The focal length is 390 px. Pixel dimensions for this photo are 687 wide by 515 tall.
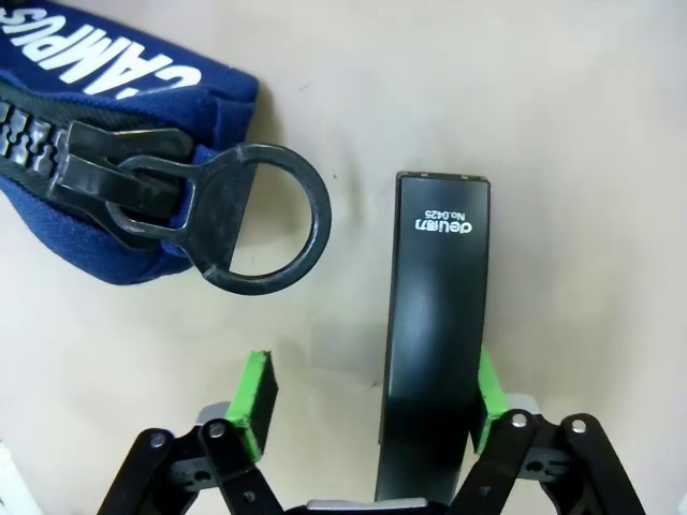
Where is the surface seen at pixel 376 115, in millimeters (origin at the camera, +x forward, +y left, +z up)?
(142, -13, 58)

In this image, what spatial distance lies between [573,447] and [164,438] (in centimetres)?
11.0

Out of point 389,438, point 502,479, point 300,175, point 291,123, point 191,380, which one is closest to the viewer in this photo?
point 502,479

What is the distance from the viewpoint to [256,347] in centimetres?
17.2

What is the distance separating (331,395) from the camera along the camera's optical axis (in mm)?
171

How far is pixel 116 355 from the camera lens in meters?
0.191

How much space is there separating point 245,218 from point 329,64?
2.83 inches

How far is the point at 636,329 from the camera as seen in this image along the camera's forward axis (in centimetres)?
14.0

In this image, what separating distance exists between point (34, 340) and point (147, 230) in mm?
212

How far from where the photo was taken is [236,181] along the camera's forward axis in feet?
0.321

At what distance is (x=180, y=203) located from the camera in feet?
0.314

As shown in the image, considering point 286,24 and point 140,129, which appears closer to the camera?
point 140,129

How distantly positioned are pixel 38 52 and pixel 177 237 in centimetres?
14.0

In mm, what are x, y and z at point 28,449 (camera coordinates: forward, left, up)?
(248, 295, -172)

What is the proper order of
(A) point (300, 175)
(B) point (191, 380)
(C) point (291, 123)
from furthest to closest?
(B) point (191, 380) → (C) point (291, 123) → (A) point (300, 175)

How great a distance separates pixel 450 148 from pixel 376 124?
0.030 m

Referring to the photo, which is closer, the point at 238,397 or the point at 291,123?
the point at 238,397

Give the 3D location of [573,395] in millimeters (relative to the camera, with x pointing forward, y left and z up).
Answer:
(151, -106, -60)

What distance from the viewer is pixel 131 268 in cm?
9.9

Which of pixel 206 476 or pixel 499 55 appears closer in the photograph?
pixel 206 476

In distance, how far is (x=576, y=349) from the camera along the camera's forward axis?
147 millimetres

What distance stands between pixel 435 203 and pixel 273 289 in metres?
0.052

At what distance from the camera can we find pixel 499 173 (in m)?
0.139
